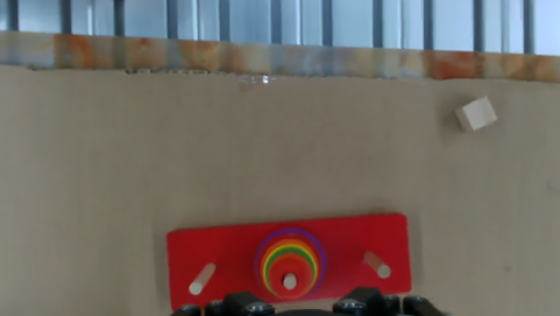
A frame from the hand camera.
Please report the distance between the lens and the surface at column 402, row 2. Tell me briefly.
The depth is 41.4 centimeters.
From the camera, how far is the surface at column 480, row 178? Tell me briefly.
40.6 centimeters from the camera.
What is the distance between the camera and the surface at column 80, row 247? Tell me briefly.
About 40.9 centimeters from the camera.
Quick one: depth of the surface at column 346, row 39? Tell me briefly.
About 41.4 centimeters.
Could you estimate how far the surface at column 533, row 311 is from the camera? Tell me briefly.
Depth: 40.5 centimeters.
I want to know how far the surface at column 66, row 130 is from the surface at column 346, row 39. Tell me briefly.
About 22.6 centimeters apart.
